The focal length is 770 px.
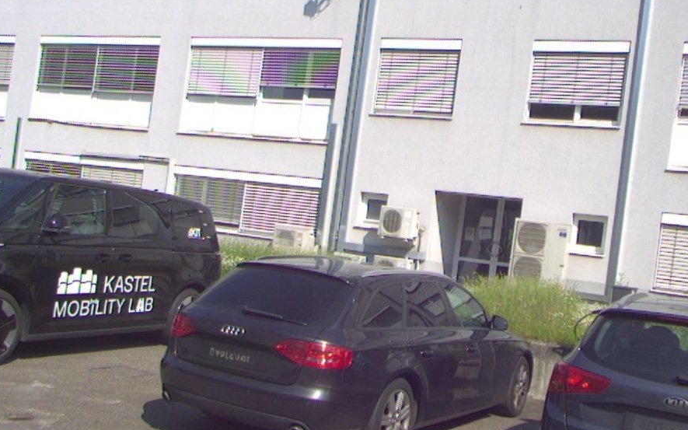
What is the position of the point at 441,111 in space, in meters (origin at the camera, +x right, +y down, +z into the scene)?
(2.08, -2.08, 16.18)

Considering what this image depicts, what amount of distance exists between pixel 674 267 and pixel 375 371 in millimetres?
10226

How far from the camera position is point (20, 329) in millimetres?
7716

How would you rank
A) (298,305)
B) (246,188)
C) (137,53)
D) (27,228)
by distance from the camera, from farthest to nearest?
(137,53) → (246,188) → (27,228) → (298,305)

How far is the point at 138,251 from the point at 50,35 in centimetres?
1478

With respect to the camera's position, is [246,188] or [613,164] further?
[246,188]

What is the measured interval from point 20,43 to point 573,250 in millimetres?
16330

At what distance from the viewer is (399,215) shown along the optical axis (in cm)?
1595

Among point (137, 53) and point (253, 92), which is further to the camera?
point (137, 53)

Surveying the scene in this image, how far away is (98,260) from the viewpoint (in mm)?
8545

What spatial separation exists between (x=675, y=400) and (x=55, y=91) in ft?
67.8

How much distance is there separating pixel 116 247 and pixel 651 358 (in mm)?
6172

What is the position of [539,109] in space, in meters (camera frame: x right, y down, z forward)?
(4.49, -2.32, 17.40)

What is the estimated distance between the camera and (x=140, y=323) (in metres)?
9.30

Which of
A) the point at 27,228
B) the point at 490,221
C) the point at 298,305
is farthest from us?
the point at 490,221

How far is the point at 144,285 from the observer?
9242 mm

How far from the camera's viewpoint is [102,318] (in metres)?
8.68

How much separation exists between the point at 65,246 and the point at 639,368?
6.03 metres

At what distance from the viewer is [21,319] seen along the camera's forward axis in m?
7.71

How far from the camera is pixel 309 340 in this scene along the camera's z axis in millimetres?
5140

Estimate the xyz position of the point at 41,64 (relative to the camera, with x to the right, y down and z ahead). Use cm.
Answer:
(-826, -396, 2212)

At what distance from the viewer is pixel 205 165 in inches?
747

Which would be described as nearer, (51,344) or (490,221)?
(51,344)
